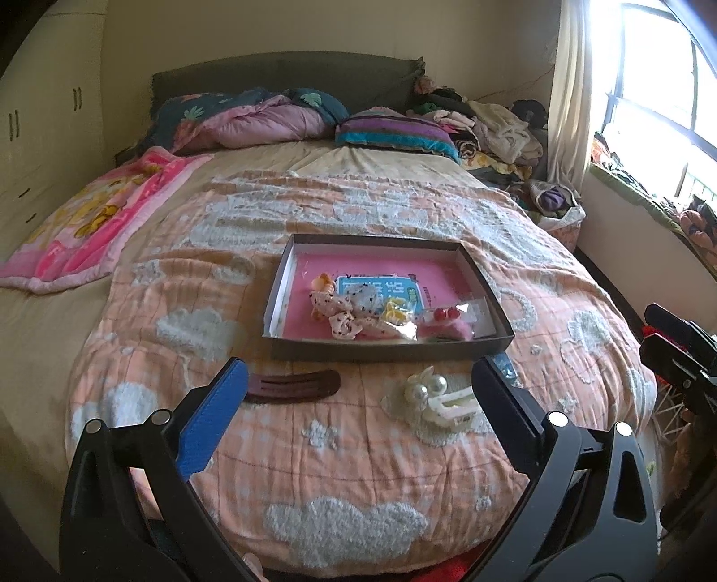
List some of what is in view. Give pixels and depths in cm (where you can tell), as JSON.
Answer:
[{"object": "shallow dark box", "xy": [386, 352], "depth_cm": 29.2}, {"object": "pink cartoon blanket", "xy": [85, 224]}, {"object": "quilt", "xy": [269, 119], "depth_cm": 111.5}, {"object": "brown hair clip", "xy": [294, 387], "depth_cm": 27.1}]

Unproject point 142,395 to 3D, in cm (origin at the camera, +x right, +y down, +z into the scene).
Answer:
(-25.2, 13.0, 23.1)

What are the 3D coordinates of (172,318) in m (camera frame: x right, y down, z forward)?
(-0.261, 0.048, 0.323)

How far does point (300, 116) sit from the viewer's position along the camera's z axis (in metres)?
1.149

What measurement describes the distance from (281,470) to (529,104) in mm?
2506

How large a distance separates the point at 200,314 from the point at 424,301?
1.046ft

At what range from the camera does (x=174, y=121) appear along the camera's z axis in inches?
36.41

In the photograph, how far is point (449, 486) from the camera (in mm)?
207

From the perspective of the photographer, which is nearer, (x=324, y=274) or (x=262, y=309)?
(x=262, y=309)

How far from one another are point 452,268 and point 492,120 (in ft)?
5.554

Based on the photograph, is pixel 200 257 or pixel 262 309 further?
pixel 200 257

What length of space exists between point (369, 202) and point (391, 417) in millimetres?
525

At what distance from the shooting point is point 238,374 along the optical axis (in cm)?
10.0

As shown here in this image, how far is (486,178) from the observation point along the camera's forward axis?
1.601 meters

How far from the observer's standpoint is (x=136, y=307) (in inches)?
12.88

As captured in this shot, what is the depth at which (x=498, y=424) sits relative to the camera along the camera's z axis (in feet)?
0.264

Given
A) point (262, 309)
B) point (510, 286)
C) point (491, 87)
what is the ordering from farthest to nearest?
point (491, 87), point (510, 286), point (262, 309)

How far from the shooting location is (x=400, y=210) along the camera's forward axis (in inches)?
25.58
